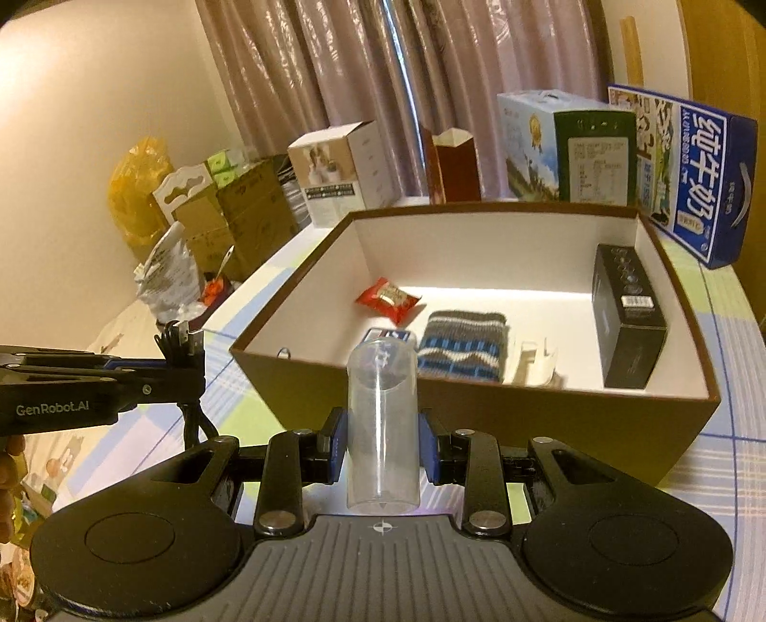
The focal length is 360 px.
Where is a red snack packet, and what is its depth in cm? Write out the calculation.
Position in the image: (389, 299)
Opposite edges: (378, 315), (395, 286)
Apparent size = √((395 − 378)² + (315 − 286)²) = 34 px
Actual size ≈ 4.0 cm
Depth = focal length × actual size / apparent size = 360 × 4.0 / 34 = 42.4 cm
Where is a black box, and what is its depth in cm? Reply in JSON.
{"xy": [627, 316], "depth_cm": 23.6}
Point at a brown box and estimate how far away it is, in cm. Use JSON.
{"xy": [479, 412], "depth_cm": 20.0}
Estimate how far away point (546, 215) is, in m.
0.333
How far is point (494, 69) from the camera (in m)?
1.019
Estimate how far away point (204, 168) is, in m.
1.365
